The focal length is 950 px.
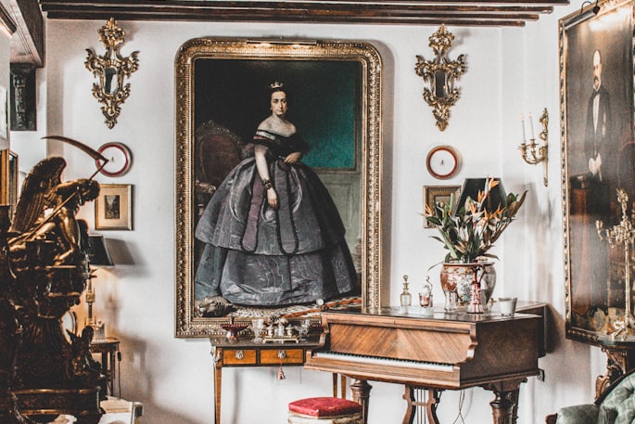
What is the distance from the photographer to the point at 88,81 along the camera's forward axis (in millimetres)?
7912

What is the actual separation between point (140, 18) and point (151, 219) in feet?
5.35

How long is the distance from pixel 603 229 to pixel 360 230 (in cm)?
231

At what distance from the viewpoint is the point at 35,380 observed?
299cm

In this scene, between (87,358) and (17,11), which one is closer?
(87,358)

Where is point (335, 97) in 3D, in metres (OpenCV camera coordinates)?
(0.15, -0.96, 8.06)

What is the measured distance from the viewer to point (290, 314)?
25.6 ft

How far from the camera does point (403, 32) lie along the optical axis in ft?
26.7

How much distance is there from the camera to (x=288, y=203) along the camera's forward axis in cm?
794

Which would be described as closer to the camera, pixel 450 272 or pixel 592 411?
pixel 592 411

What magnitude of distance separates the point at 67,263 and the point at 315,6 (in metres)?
4.90

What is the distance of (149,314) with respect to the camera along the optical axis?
789 centimetres

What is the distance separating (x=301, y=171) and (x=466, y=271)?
196cm

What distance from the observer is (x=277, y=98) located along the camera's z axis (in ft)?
26.3

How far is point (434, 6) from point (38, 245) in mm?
5094

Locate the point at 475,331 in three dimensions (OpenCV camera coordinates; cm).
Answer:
(99, 76, 597)

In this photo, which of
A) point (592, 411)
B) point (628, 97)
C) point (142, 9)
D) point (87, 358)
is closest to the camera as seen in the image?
point (87, 358)

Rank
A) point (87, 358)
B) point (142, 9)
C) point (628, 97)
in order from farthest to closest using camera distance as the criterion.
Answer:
1. point (142, 9)
2. point (628, 97)
3. point (87, 358)

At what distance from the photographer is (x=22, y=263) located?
2.86 m

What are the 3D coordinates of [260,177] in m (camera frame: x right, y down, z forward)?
(-0.47, -0.28, 7.94)

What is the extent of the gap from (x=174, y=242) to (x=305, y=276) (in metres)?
1.11

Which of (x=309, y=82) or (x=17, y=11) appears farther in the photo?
(x=309, y=82)

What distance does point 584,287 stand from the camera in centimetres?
665
